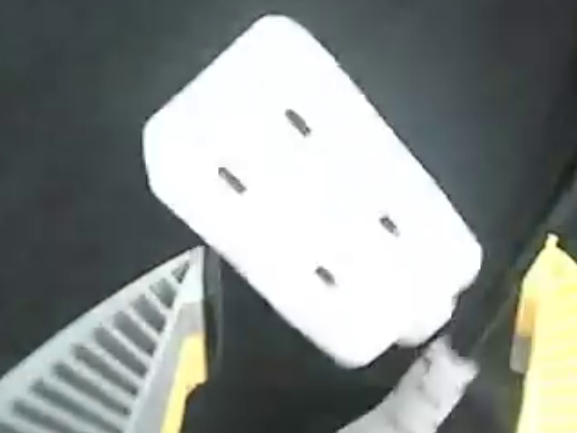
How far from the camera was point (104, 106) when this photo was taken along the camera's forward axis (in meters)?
0.14

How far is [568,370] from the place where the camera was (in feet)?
0.34

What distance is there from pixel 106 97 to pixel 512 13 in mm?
72

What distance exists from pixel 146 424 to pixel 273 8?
7.1 cm

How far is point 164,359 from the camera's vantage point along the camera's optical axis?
11.0 cm

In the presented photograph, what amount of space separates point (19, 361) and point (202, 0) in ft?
0.23

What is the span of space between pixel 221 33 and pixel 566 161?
6.9 cm

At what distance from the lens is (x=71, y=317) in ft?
0.48

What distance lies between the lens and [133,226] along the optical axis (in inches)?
5.66

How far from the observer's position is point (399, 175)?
127 mm

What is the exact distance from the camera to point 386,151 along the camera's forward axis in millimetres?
126

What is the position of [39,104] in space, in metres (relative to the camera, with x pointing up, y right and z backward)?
(0.018, -0.041, -0.134)

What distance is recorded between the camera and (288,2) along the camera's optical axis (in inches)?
5.36

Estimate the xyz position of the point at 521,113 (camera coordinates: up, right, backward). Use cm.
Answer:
(1.9, 4.3, -15.1)

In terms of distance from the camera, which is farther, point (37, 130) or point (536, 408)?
point (37, 130)

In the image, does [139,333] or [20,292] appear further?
[20,292]

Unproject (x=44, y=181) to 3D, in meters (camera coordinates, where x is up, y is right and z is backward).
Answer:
(0.006, -0.041, -0.138)

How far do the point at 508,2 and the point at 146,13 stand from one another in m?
0.06

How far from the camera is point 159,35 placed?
0.440 feet

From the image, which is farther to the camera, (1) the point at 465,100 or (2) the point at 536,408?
(1) the point at 465,100
